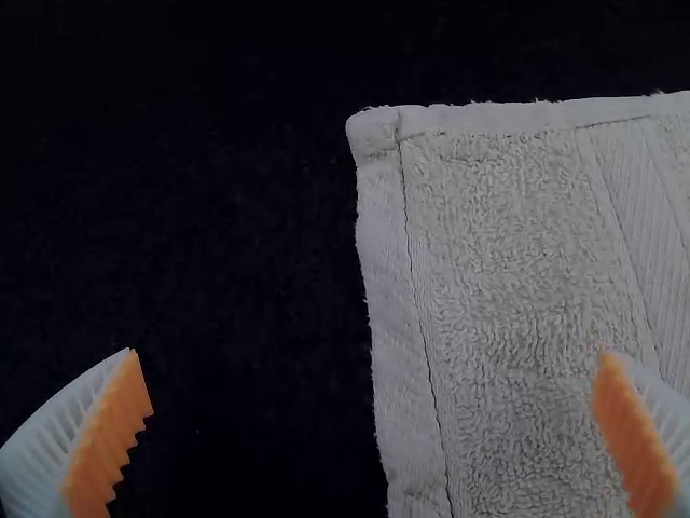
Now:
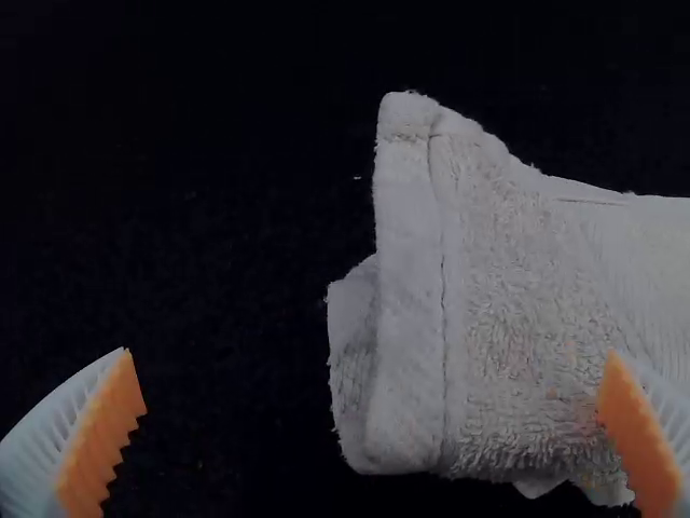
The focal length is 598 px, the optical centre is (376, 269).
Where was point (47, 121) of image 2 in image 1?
out of view
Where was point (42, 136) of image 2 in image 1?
out of view
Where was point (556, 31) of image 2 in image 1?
out of view
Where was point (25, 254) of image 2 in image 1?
out of view
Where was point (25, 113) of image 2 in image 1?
out of view
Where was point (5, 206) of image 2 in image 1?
out of view
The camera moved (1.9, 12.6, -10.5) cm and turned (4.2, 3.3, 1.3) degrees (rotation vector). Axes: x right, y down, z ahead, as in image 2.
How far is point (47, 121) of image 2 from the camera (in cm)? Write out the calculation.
In image 1: out of view, so can't triangulate
Estimated depth ≈ 21.6 cm
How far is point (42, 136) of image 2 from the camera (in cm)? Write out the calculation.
In image 1: out of view, so can't triangulate
Estimated depth ≈ 21.3 cm
